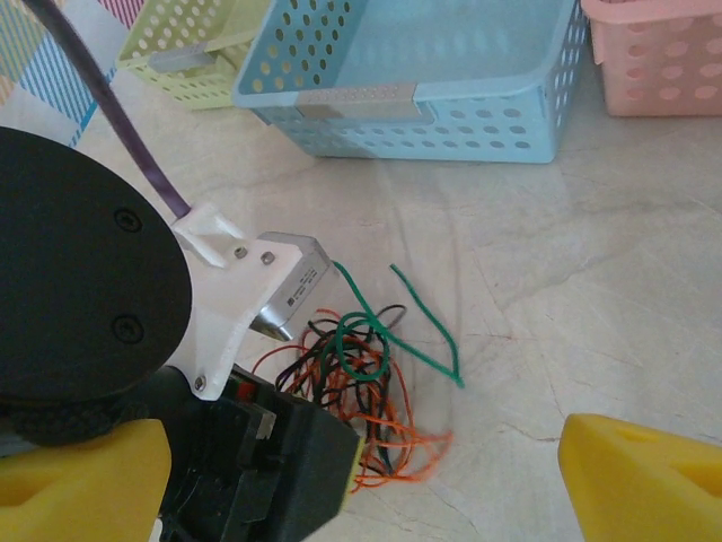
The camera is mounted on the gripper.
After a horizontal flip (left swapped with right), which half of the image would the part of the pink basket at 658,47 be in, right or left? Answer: left
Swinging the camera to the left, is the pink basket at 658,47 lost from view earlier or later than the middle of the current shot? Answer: earlier
